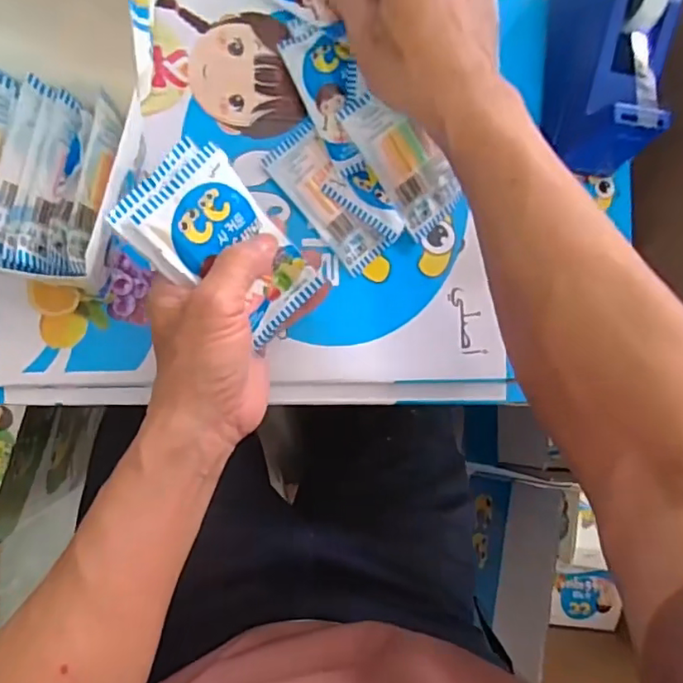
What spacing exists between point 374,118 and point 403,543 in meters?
0.342

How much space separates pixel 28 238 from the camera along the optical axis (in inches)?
12.43

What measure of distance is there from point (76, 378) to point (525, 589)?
1.738ft

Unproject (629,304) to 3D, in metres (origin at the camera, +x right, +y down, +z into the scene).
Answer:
(0.136, -0.015, 0.289)

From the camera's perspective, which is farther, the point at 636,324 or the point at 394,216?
the point at 394,216

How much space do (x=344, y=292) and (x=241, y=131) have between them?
0.436 ft

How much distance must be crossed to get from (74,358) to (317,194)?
0.202 metres

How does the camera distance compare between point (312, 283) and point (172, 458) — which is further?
point (312, 283)

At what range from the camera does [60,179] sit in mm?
332

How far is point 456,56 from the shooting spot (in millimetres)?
337

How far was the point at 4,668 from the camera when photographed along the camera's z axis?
0.251m

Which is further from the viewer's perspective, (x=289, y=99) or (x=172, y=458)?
(x=289, y=99)

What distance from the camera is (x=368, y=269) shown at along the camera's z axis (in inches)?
16.70

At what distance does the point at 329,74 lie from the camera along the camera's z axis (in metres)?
0.417

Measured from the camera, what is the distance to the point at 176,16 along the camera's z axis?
0.409 m

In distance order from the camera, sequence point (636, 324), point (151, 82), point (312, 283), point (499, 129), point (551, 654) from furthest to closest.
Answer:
point (551, 654) → point (151, 82) → point (312, 283) → point (499, 129) → point (636, 324)

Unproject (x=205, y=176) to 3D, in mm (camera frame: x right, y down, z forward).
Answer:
(-78, -89, 321)

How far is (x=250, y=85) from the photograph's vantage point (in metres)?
0.419

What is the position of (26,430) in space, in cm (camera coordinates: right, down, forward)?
(-30.0, 8.5, 50.0)

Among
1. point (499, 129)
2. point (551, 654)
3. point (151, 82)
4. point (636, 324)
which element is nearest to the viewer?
point (636, 324)

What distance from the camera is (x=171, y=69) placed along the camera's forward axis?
0.404m

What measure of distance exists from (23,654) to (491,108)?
0.377 metres

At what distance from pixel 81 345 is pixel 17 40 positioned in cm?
17.1
